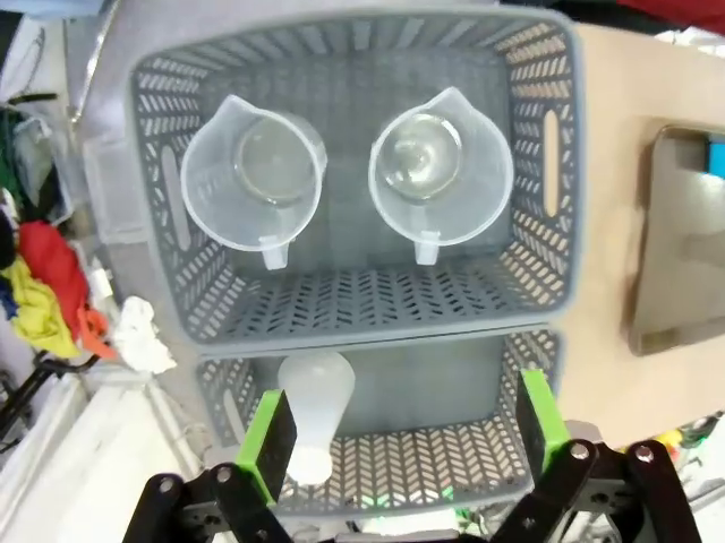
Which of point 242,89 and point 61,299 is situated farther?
point 61,299

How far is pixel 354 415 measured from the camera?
477mm

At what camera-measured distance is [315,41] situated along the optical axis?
0.873 ft

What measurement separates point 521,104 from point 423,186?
117 mm

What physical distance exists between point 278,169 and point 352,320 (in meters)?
0.157

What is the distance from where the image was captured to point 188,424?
163.1 cm

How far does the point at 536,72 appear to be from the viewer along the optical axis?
277mm

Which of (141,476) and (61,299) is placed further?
(141,476)

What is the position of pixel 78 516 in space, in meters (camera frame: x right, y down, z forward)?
(-0.941, 0.782, 0.944)

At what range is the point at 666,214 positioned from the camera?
1.265 feet

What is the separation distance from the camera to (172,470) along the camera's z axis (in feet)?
5.218

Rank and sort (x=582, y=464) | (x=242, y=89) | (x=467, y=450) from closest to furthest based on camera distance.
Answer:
(x=582, y=464) → (x=242, y=89) → (x=467, y=450)

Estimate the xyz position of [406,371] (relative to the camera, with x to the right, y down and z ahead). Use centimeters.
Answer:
(4.6, 10.5, 45.4)

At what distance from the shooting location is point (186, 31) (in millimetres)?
1066

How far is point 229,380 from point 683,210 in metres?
0.542

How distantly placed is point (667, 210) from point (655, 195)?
0.106 feet

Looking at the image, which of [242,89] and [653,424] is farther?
[653,424]

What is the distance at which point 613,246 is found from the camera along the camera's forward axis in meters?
0.404

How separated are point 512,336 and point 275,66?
353mm

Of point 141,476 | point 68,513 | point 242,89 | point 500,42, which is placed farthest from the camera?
point 141,476

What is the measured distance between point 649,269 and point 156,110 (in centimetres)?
53.1

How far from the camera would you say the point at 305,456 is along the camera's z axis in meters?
0.322

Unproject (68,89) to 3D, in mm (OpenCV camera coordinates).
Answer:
(-1085, -689, 1107)
